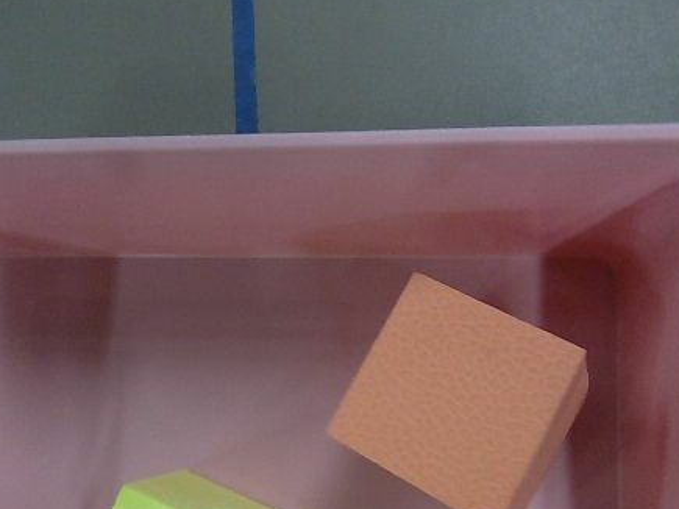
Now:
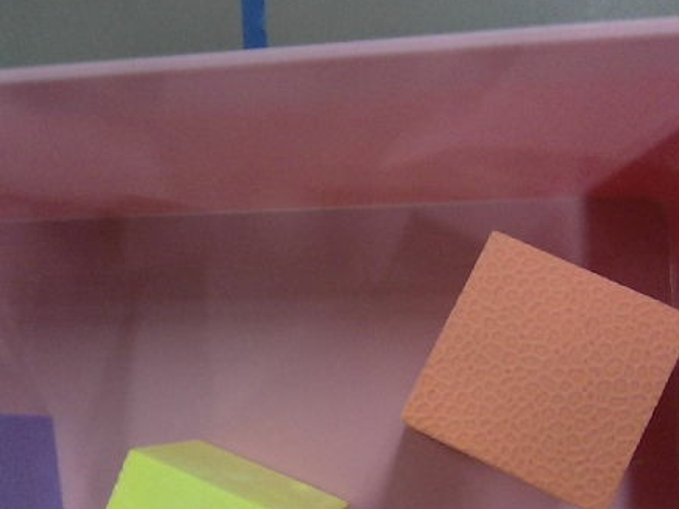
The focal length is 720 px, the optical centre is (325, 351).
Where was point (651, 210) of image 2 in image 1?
[601, 267]
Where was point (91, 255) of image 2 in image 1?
[86, 290]
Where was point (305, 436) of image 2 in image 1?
[281, 465]
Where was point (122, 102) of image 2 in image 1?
[120, 174]
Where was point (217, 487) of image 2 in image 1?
out of view
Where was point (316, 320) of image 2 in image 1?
[294, 359]
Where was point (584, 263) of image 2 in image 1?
[537, 310]
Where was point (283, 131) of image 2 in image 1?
[266, 198]
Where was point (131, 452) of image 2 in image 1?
[123, 487]
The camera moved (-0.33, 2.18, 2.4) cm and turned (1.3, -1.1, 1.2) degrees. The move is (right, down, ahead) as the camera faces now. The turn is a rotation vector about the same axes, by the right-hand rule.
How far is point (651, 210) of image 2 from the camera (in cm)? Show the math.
Same point in image 1: (601, 267)
Lens distortion: small
With the camera's turn undone = (601, 267) rotated by (-1.3, 1.1, -1.2) degrees = (615, 277)
Parallax in y = 277 - 210 = 67 px
Pixels from centre = 277 - 351 = -74 px
Depth = (focal length × move down - pixels from centre × move ahead) / parallax = (720 × 2.18 - (-74) × 2.4) / 67 = (1569.6 - (-177.6)) / 67 = 1747.2 / 67 = 26.1 cm
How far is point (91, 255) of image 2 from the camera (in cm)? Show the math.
Same point in image 1: (86, 290)
Lens distortion: small
With the camera's turn undone = (86, 290) rotated by (-1.3, 1.1, -1.2) degrees = (101, 312)
Parallax in y = 312 - 255 = 57 px
Pixels from centre = 312 - 351 = -39 px
Depth = (focal length × move down - pixels from centre × move ahead) / parallax = (720 × 2.18 - (-39) × 2.4) / 57 = (1569.6 - (-93.6)) / 57 = 1663.2 / 57 = 29.2 cm
